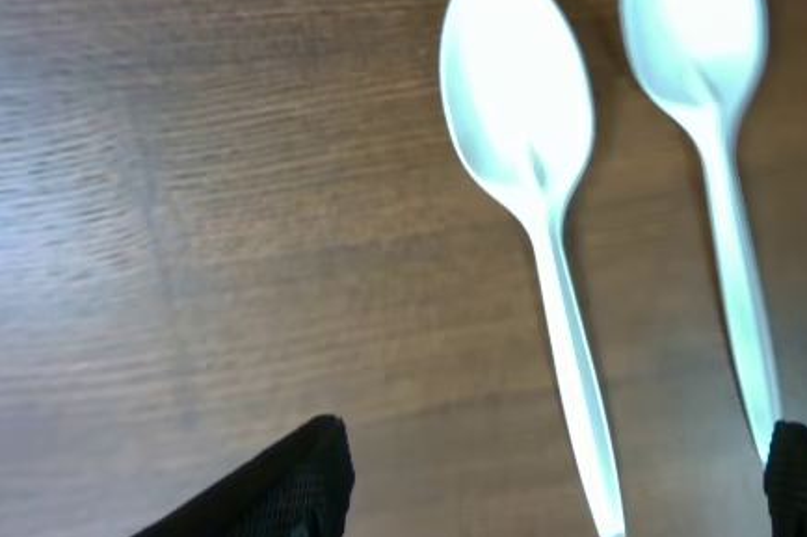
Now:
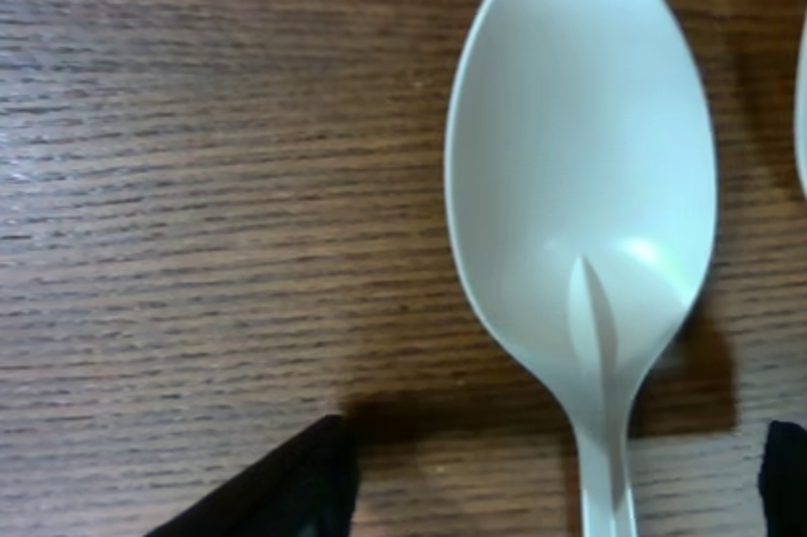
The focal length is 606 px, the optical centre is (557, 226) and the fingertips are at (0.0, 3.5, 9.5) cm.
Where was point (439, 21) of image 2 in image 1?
[430, 15]
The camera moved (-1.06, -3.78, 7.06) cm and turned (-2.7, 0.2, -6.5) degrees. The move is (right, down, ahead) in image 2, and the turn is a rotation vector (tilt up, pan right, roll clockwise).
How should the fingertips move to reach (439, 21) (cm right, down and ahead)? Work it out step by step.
Same point in image 1: (430, 15)
Lens distortion: small
Corrected for the turn = (430, 15) rotated by (2.7, -0.2, 6.5) degrees = (452, -31)
Disparity in y = -31 − 21 = -52 px
Pixels from centre = -31 − 226 = -257 px
Depth = (focal length × move down − pixels from centre × move ahead) / disparity = (606 × (-3.78) − (-257) × 7.06) / (-52) = (-2290.68 − (-1814.42)) / (-52) = -476.26 / (-52) = 9.2 cm
Right of the camera = (x − centre x) × depth / focal length = (439 − 557) × 9.2 / 606 = -1.8 cm
Down from the camera = (y − centre y) × depth / focal length = (21 − 226) × 9.2 / 606 = -3.1 cm
Offset = (right, down, depth) − fingertips = (-1.8, -3.1, 9.2) − (0.0, 3.5, 9.5) = (-1.8, -6.6, -0.3) cm
Between the fingers? no
